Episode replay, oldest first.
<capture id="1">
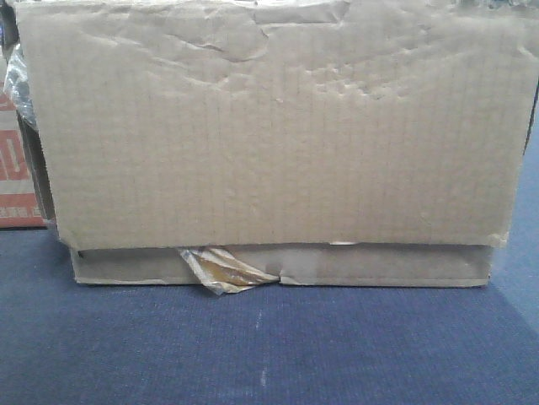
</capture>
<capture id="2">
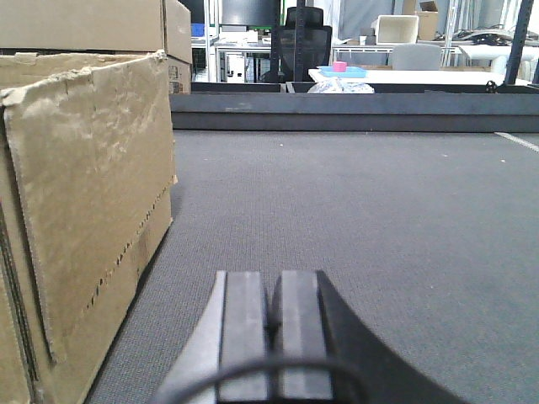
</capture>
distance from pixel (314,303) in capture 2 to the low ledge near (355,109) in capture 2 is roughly 945 millimetres
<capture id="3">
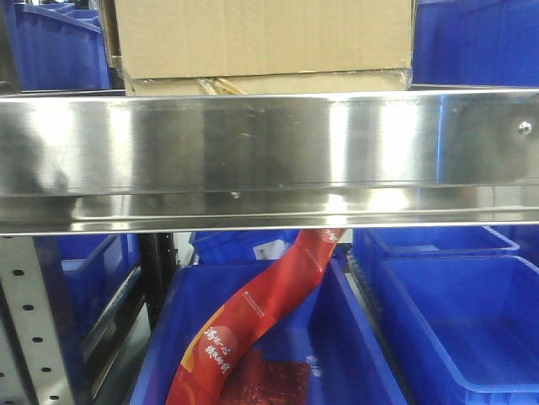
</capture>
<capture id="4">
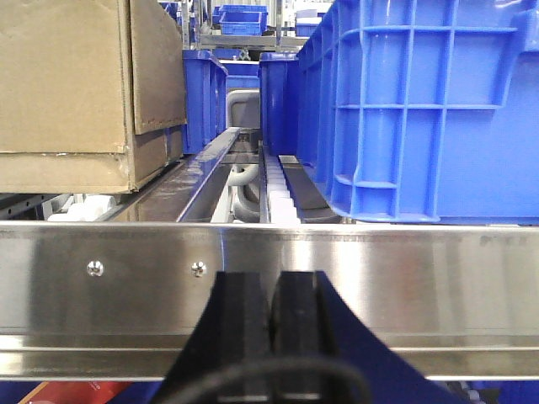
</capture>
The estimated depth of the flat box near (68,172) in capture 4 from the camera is 382 millimetres.
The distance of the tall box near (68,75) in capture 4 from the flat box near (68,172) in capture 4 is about 86 millimetres.
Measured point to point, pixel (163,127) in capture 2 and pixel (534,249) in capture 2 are 432 millimetres apart.
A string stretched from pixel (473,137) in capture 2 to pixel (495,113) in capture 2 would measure 148 millimetres.
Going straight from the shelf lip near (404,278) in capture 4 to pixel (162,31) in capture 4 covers 405 millimetres.
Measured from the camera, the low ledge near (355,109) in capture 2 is 995 millimetres away.
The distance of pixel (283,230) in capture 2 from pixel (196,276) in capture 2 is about 134 millimetres.
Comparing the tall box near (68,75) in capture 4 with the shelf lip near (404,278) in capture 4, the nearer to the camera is the shelf lip.
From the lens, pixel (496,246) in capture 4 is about 243 millimetres away.
